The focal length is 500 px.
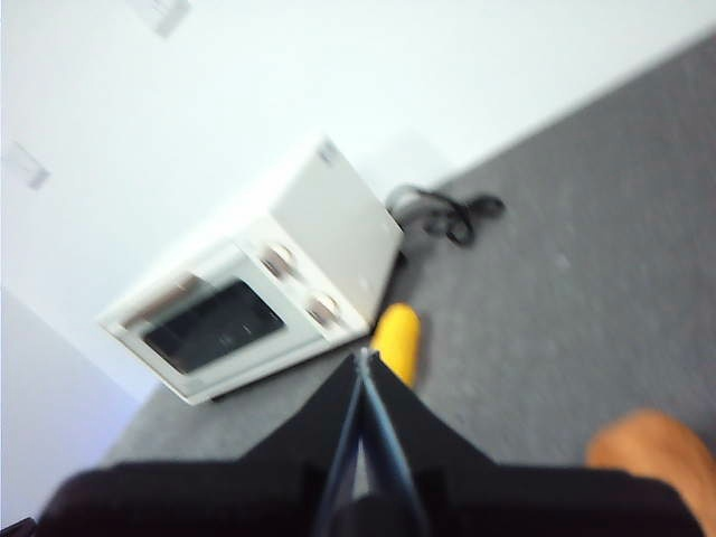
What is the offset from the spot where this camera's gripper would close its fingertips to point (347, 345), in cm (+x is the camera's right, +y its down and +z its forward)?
(-2.4, 7.2, 49.7)

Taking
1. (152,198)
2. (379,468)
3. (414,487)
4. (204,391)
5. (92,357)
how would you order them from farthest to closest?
(92,357)
(152,198)
(204,391)
(379,468)
(414,487)

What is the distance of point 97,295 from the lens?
1292mm

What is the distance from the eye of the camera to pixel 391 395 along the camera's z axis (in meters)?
0.10

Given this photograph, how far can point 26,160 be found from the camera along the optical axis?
106.4 cm

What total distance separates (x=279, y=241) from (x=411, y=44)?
394mm

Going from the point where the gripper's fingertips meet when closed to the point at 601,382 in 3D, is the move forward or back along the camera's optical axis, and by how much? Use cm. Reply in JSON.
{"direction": "forward", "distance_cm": 21.9}

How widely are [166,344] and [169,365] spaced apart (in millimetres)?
41

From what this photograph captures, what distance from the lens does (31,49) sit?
2.972 feet

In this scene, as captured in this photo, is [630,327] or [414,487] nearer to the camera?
[414,487]

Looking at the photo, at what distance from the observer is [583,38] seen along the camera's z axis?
2.202ft

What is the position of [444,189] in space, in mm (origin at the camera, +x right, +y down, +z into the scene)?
(128, -127, 827)

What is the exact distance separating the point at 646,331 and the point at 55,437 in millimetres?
1569

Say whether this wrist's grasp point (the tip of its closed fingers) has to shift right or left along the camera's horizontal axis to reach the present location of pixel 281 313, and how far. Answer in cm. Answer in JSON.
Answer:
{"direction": "left", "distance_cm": 10.0}

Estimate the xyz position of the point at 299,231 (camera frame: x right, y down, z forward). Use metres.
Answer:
(-0.072, -0.038, 0.537)

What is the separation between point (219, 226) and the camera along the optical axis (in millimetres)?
613

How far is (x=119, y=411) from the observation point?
5.122ft

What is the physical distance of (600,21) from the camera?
653mm

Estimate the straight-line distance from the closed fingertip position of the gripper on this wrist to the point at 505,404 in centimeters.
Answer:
29.2

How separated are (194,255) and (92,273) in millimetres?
821

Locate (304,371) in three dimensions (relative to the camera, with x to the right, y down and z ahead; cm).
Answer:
(-8.0, 13.6, 65.2)

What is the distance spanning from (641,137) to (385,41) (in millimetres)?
380

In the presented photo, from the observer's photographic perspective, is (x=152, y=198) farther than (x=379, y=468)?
Yes

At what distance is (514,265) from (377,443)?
0.46 m

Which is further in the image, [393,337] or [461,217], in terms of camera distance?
[461,217]

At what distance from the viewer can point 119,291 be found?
1255 millimetres

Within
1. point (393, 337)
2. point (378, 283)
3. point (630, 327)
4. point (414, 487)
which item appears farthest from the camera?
point (378, 283)
